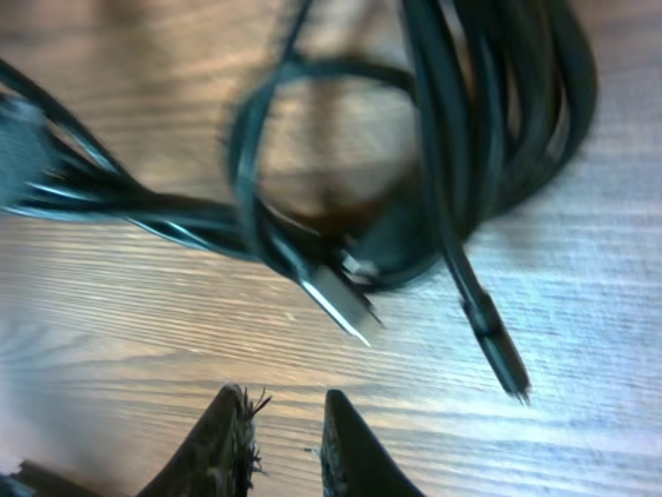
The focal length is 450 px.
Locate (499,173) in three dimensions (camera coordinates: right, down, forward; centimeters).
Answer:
(4.3, -1.9, 11.8)

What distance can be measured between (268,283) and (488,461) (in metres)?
0.111

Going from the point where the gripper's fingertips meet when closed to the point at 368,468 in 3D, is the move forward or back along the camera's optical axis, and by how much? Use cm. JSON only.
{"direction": "back", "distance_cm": 3.2}

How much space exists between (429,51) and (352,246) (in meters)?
0.063

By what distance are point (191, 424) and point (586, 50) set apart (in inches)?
10.11

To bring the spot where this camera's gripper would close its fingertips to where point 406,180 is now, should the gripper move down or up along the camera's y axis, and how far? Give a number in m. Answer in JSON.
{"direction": "up", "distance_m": 0.055}

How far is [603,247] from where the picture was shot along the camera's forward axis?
0.124 metres

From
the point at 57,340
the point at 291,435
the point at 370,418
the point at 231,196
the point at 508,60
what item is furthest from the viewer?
the point at 57,340

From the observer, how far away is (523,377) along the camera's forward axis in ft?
0.504

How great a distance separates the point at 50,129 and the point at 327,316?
112 mm

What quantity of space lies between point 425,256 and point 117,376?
21.8 cm

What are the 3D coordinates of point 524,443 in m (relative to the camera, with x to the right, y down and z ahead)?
(0.070, 0.071, 0.169)

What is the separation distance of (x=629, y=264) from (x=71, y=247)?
0.230 meters

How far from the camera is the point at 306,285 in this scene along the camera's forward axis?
0.150m

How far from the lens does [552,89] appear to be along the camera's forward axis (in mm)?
108

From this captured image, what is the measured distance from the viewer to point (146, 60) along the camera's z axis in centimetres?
14.6

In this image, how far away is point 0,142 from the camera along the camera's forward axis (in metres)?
0.100

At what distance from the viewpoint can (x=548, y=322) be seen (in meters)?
0.141

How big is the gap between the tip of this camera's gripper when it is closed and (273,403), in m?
0.130

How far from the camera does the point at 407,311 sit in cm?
15.8

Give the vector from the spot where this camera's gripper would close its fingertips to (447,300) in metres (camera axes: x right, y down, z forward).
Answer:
(0.046, -0.018, 0.055)

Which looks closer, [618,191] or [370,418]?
[618,191]

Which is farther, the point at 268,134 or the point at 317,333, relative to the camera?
the point at 317,333

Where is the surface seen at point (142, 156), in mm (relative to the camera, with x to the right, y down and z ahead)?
(-73, -36, 168)

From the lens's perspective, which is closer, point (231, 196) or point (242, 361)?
point (231, 196)

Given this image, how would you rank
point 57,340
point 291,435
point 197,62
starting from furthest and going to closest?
point 57,340
point 291,435
point 197,62

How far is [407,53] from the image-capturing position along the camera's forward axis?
0.116 meters
